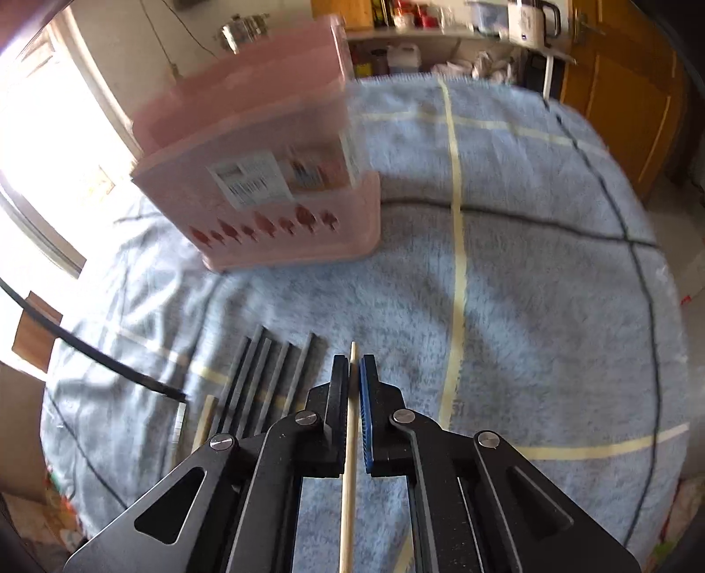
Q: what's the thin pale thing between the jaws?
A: a thin wooden stick, like a chopstick
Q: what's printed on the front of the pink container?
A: It has a row of small red leaf- or tree-like shapes below the stickers.
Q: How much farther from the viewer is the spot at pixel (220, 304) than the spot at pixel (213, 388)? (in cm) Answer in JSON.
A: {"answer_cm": 2.8}
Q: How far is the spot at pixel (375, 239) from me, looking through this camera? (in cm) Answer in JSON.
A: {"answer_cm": 17.7}
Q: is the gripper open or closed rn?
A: nearly closed, gripping a thin stick
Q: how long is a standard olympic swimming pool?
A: 50 metres
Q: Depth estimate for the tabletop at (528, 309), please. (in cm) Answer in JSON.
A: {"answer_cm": 13.2}
